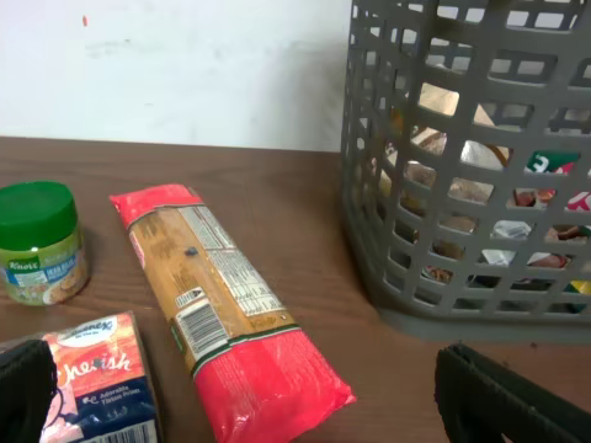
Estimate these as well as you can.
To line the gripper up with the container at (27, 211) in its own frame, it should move 159mm left and 48mm down.
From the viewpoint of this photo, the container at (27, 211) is 290mm away.
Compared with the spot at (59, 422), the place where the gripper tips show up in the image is higher.
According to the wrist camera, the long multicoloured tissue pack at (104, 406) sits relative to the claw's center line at 100mm down.
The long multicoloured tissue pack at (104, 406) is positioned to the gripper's left.
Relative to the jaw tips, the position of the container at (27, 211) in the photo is higher.
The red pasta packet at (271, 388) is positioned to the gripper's right.
